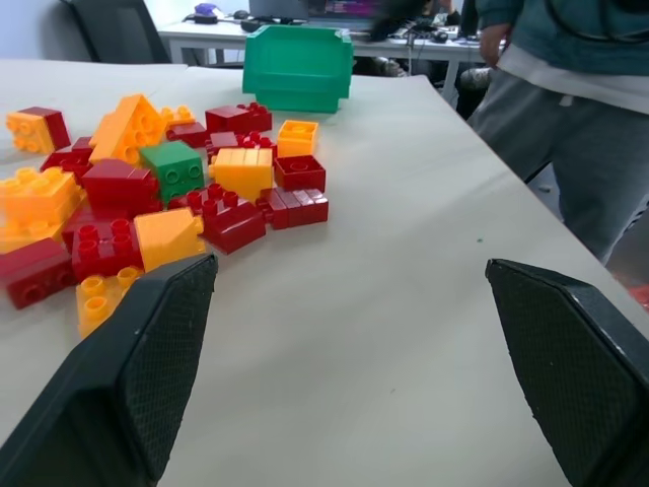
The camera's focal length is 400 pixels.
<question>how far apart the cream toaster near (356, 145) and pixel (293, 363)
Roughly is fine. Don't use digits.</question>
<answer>Not visible</answer>
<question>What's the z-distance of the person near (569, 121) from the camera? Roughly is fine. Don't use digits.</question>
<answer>Thirty-two inches</answer>
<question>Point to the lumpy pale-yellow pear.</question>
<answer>Not in the image</answer>
